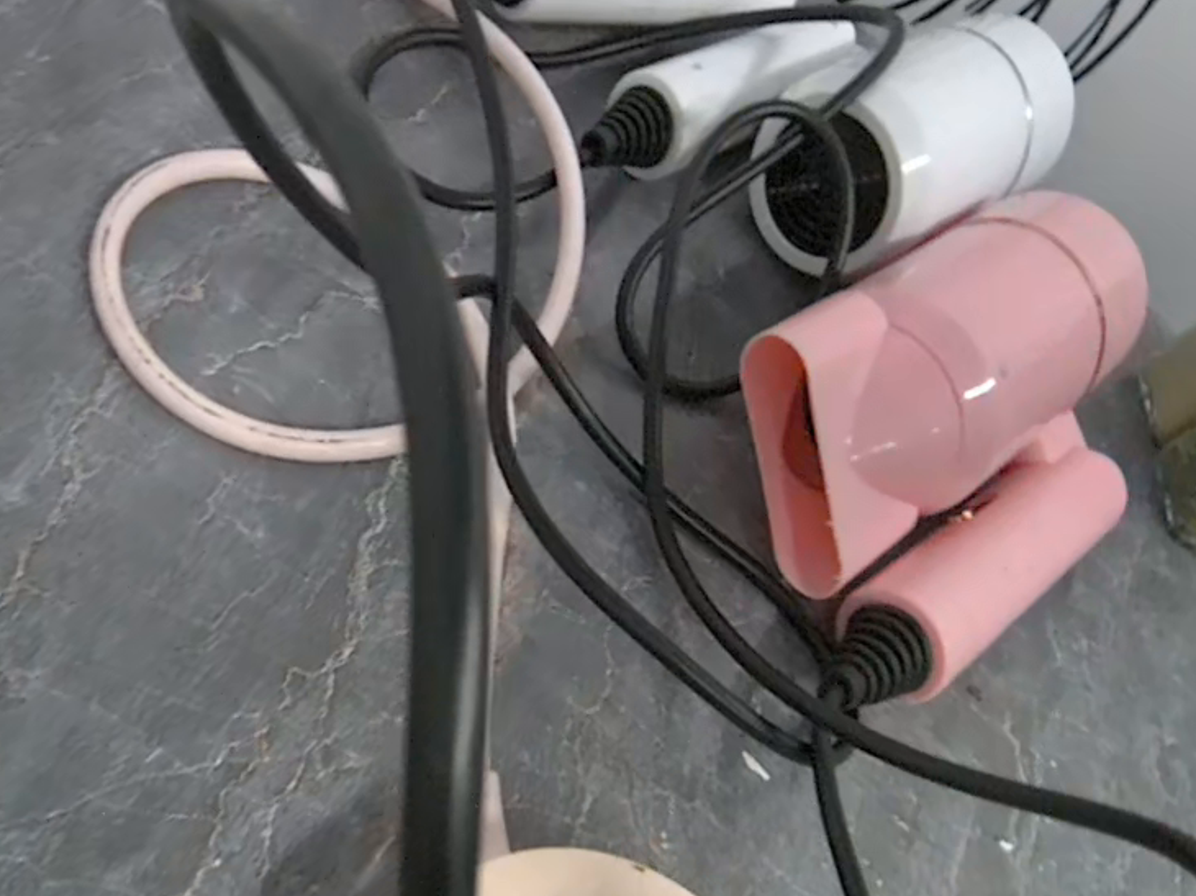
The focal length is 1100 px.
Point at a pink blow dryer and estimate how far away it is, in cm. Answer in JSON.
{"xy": [916, 389], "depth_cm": 29.3}
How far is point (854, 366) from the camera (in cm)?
28.9
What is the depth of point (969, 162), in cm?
36.1
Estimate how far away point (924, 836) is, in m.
0.295
